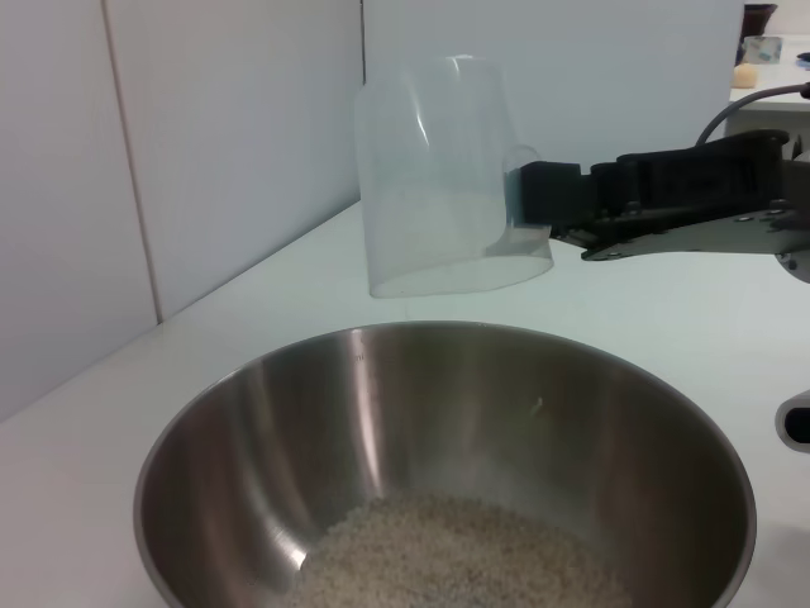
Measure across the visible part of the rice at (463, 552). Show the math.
Physical span: about 12.7 cm
Edge pixels: (314, 552), (591, 552)
Apparent span = 591 - 314 = 277 px
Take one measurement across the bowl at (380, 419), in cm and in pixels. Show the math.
Physical span: about 21.6 cm
Edge pixels: (144, 464), (741, 464)
Apparent span = 741 - 144 = 597 px
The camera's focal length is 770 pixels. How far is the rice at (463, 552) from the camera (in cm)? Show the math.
Distance from the camera = focal length * physical span / apparent span = 770 * 12.7 / 277 = 35.3 cm
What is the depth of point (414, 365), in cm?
39.9
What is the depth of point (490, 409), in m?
0.395
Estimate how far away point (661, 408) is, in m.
0.329
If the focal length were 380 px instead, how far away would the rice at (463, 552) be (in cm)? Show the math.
Distance from the camera = focal length * physical span / apparent span = 380 * 12.7 / 277 = 17.4 cm
